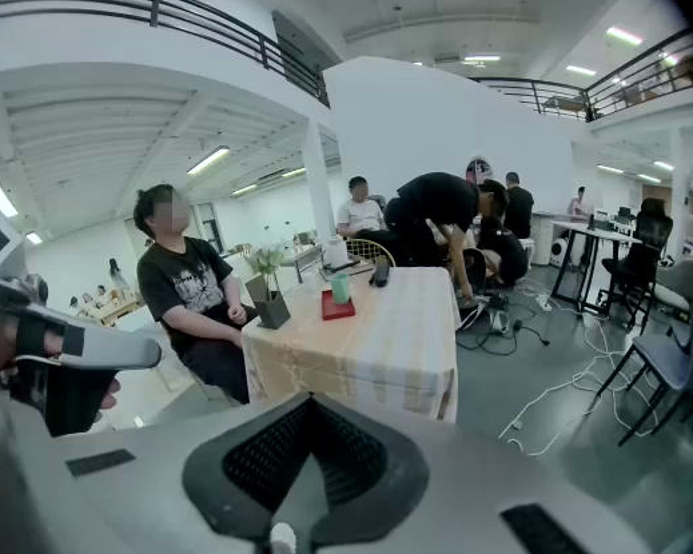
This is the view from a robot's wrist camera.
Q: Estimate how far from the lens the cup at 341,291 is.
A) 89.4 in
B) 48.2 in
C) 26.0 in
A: C
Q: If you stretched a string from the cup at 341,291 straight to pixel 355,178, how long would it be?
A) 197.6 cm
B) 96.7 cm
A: A
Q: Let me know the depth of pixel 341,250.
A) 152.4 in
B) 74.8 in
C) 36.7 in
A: C
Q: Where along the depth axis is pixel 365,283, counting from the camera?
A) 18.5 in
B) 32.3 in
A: B
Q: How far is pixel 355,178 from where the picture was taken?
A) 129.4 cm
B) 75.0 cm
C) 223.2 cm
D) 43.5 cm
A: C
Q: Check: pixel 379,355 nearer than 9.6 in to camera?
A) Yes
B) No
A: B
